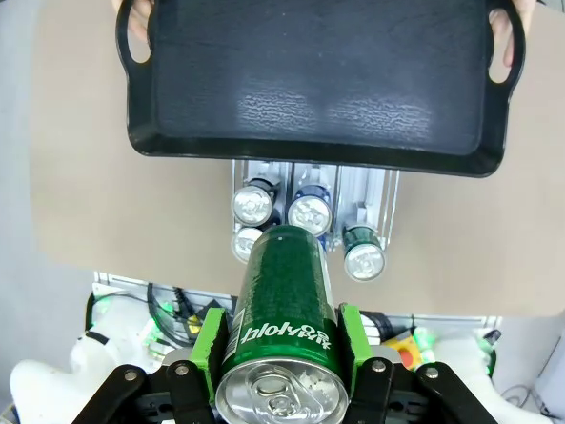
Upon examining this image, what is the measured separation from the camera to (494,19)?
275 millimetres

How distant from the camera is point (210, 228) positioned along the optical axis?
58.7 cm

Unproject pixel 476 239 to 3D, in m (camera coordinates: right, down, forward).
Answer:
(0.336, 0.047, 0.533)

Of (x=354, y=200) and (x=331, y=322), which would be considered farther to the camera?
(x=354, y=200)

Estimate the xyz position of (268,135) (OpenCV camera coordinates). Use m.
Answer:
(-0.015, -0.078, 0.349)

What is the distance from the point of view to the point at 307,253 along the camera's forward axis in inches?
7.01

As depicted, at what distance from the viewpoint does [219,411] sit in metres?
0.097

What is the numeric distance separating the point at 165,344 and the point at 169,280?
0.932 feet

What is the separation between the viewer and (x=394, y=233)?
549 millimetres

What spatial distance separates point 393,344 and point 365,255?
0.399 m

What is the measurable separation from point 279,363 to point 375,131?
0.285 metres

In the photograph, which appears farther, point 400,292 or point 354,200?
point 400,292

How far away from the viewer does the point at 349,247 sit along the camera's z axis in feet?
1.400

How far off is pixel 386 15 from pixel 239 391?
1.117 feet

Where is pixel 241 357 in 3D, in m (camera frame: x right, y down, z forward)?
(-0.013, 0.046, 0.102)

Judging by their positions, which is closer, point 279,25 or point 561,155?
point 279,25

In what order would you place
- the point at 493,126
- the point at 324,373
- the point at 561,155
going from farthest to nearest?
the point at 561,155, the point at 493,126, the point at 324,373

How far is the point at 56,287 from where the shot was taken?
186.2 centimetres

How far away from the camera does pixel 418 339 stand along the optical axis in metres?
0.750

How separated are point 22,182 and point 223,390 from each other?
7.426 feet

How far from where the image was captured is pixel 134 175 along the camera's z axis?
58.0cm

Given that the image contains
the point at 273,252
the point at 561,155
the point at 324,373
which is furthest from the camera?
the point at 561,155

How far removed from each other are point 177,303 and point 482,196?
698 millimetres
